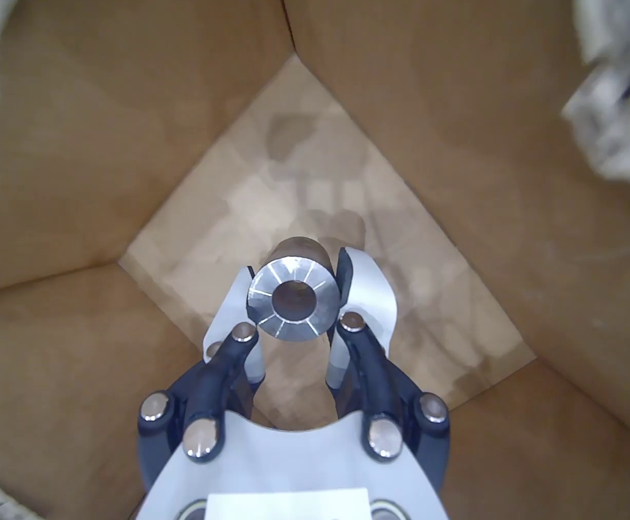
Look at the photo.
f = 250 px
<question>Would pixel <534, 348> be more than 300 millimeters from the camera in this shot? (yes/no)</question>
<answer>No</answer>
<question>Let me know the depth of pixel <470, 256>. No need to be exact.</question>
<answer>167 millimeters</answer>
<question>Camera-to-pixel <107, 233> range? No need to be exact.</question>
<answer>164 millimeters</answer>
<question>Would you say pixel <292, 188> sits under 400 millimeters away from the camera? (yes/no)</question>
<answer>Yes</answer>
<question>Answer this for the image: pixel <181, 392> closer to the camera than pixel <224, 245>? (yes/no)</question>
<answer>Yes</answer>
